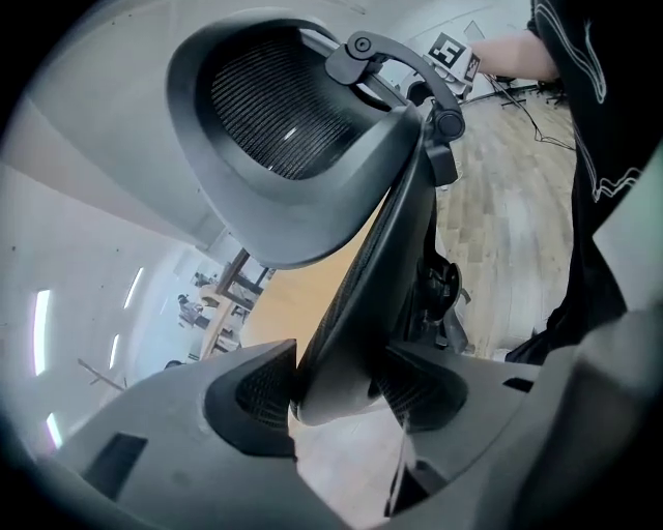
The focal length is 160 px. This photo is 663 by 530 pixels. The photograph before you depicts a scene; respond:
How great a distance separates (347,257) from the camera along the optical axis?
606 mm

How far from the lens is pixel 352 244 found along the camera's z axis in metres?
0.628

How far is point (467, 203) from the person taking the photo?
1.128 meters

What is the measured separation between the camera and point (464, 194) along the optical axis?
3.939 ft

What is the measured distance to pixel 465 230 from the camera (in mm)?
1033

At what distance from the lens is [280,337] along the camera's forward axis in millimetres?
599

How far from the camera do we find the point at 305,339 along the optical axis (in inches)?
19.32
